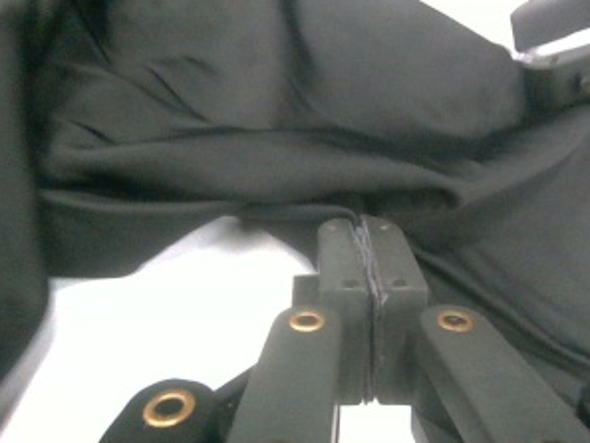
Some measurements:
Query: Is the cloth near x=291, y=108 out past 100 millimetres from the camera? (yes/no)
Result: yes
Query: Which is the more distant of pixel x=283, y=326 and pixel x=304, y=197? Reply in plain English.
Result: Of pixel x=283, y=326 and pixel x=304, y=197, the one with the larger depth is pixel x=304, y=197.
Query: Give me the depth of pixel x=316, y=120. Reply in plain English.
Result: Along the camera's viewing axis, pixel x=316, y=120 is 166 millimetres out.
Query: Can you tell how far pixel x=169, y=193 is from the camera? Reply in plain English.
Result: In this image, the depth of pixel x=169, y=193 is roughly 132 millimetres.
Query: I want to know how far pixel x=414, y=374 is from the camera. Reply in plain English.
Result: The z-distance from the camera to pixel x=414, y=374 is 78 millimetres.
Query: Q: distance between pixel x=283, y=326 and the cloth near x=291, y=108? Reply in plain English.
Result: The real-world distance between pixel x=283, y=326 and the cloth near x=291, y=108 is approximately 113 millimetres.
